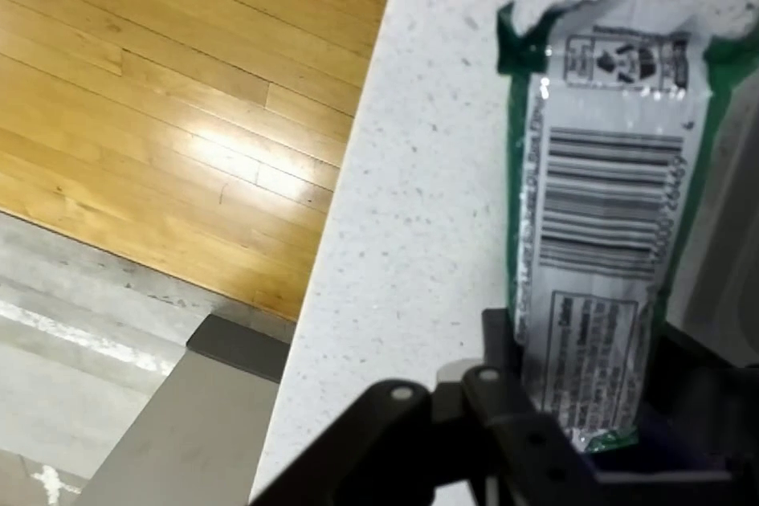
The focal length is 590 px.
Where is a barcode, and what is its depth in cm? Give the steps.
Pixel: (606, 165)
Endpoints: (602, 274), (616, 132)
Size in pixels = sqrt((616 - 602)**2 + (274 - 132)**2) = 143 px
True size ~ 3.2 cm
Depth = focal length * true size / size in pixels = 590 * 3.2 / 143 = 13.2 cm
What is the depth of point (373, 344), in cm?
24.1
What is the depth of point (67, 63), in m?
1.12
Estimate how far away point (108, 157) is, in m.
1.24
